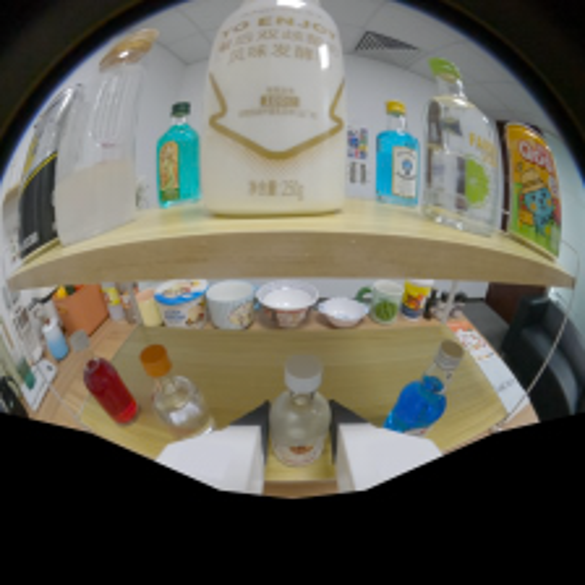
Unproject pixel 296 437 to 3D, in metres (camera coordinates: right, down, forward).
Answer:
(0.002, 0.081, 0.111)

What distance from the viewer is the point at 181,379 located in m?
0.131

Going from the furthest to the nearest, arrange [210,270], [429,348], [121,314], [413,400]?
1. [121,314]
2. [429,348]
3. [413,400]
4. [210,270]

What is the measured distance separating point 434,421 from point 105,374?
10.04 inches

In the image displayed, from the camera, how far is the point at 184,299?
1.593ft

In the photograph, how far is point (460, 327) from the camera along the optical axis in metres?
0.547

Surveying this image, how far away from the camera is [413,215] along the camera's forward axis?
0.304ft

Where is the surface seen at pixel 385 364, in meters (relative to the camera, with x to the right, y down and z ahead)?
(0.105, 0.080, 0.236)

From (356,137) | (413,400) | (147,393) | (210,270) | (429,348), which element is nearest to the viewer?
(210,270)

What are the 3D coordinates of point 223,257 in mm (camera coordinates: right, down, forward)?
(-15, -8, 48)

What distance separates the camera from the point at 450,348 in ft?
0.364

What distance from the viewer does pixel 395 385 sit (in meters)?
0.207

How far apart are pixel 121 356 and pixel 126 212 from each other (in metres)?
0.240

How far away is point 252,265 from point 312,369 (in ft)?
0.244

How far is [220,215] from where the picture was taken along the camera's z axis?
0.229 feet

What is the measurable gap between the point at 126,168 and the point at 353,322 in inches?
21.72

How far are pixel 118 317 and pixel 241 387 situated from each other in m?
0.603

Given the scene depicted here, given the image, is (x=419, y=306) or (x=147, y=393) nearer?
(x=147, y=393)

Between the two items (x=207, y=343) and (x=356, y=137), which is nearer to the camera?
(x=207, y=343)

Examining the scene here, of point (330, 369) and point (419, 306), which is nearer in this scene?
point (330, 369)

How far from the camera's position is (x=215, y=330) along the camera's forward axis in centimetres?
29.4

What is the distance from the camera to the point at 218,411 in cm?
18.1

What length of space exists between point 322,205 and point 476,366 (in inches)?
11.75
